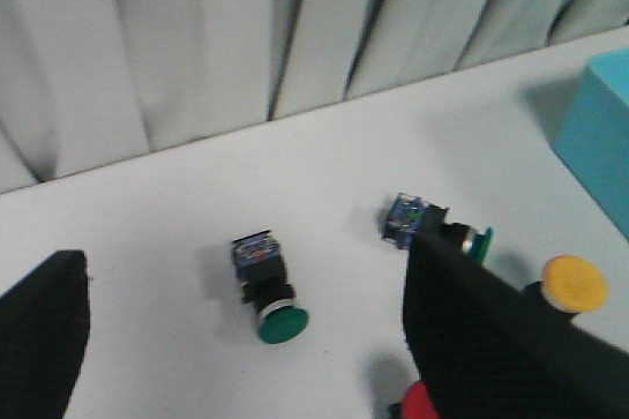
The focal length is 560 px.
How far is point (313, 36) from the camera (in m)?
0.452
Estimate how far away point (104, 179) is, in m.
0.503
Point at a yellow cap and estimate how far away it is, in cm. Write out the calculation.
Position in the image: (576, 287)
Edges: (543, 283), (606, 283)
Apparent size = 606 - 543 = 63 px
Physical size ≈ 3.9 cm
Depth = focal length × physical size / apparent size = 560 × 3.9 / 63 = 34.7 cm
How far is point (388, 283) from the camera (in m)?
0.441
